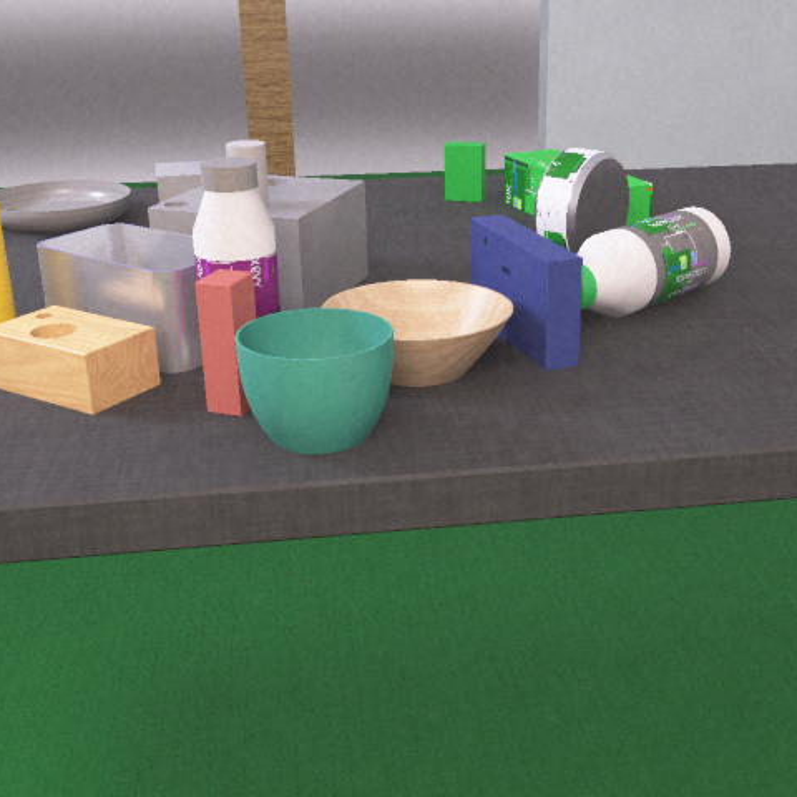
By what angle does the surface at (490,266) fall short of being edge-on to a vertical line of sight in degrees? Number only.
0
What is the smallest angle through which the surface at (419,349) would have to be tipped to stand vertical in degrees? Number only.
31
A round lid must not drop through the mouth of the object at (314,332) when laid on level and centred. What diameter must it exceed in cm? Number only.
7.4
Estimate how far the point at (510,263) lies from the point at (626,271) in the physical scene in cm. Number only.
8.1
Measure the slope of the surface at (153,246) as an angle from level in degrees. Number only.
90
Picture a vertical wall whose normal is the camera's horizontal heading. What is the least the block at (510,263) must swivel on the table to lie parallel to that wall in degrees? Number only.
71
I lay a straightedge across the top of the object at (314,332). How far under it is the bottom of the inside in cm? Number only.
4.7
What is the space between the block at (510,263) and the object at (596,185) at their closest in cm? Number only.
8.4
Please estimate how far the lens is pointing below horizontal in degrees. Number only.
23
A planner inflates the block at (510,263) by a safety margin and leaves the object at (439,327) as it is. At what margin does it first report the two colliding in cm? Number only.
1.2
